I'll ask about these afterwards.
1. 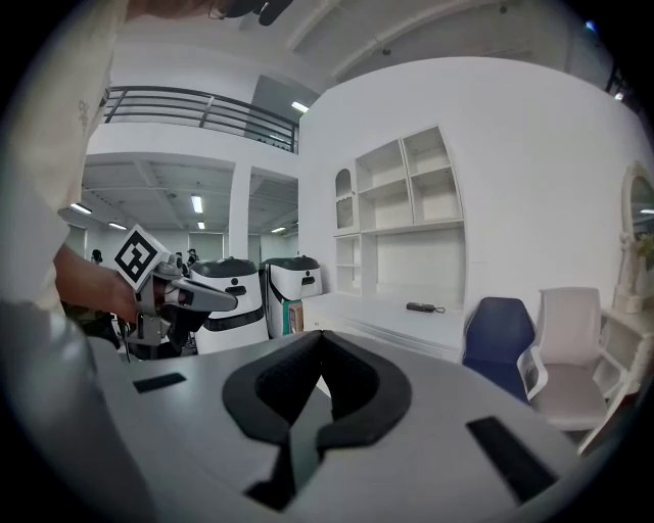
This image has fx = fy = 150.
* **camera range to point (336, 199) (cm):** 133
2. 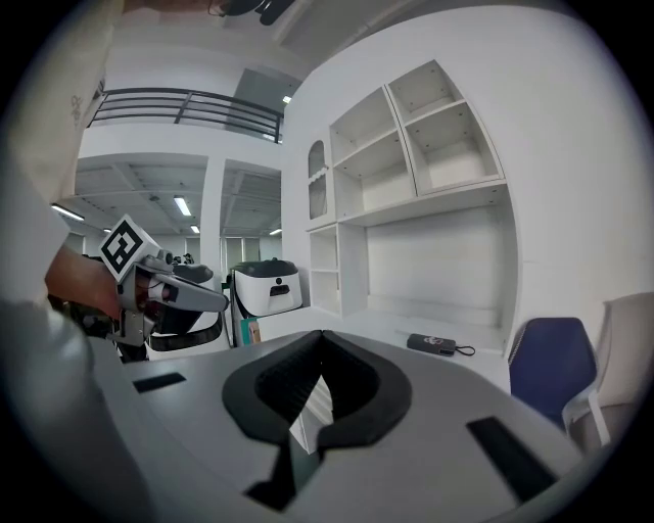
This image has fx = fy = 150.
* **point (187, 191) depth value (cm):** 230
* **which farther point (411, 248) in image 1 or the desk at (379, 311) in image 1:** point (411, 248) in image 1
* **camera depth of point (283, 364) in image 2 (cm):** 7
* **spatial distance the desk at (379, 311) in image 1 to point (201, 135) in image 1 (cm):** 274
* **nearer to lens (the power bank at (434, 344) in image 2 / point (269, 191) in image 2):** power bank at (434, 344) in image 2
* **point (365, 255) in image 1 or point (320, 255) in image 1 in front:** point (365, 255) in image 1
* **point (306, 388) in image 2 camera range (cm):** 8
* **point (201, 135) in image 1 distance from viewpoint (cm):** 135
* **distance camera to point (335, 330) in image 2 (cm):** 65
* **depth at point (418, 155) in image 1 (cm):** 99
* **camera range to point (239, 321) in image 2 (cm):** 109
